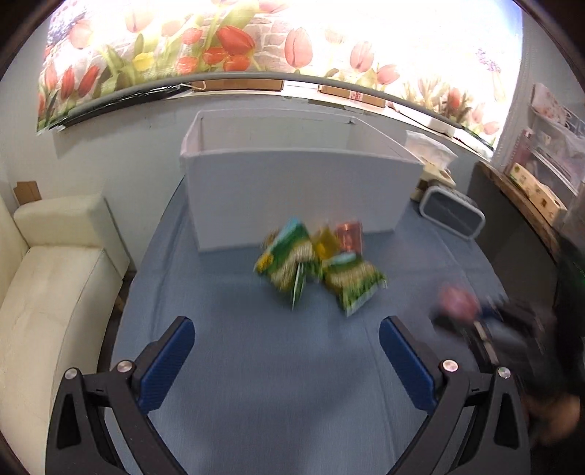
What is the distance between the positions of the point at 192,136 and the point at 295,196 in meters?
0.14

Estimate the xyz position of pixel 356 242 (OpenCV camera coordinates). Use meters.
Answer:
(0.084, -0.013, 0.272)

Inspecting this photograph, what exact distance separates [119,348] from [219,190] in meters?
0.19

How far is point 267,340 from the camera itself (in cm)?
19.1

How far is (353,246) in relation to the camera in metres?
0.27

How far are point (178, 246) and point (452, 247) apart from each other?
0.43m

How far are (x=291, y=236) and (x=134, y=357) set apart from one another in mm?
197

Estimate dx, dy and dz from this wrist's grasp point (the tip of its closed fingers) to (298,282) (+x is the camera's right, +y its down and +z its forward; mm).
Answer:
(10, -5, 88)

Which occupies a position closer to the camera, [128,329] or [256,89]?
[128,329]

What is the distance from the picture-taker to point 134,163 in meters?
0.48

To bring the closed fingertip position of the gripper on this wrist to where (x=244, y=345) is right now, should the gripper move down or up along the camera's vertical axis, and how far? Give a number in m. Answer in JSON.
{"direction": "down", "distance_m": 0.047}

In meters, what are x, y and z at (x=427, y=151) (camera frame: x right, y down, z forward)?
(0.275, -0.201, 0.352)

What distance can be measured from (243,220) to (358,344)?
0.17 meters

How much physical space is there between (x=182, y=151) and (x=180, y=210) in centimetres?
14.9

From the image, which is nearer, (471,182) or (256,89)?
(256,89)

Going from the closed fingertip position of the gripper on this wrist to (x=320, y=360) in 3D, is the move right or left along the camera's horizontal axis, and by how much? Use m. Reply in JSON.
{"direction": "right", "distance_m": 0.028}

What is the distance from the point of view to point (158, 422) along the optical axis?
12.1 cm

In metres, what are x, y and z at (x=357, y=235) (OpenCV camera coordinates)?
(0.086, -0.022, 0.272)

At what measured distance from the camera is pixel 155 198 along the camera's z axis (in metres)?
0.57

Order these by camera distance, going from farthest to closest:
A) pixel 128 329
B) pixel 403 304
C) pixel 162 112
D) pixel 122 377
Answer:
1. pixel 162 112
2. pixel 403 304
3. pixel 128 329
4. pixel 122 377

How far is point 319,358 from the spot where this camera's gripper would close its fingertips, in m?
0.09

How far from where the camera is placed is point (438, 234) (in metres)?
0.34

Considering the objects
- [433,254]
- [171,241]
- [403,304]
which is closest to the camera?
[403,304]

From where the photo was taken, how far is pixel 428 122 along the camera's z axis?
0.50 meters

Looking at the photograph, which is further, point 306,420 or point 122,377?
point 306,420

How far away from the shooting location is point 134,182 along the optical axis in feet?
1.71

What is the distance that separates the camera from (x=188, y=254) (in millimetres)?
246
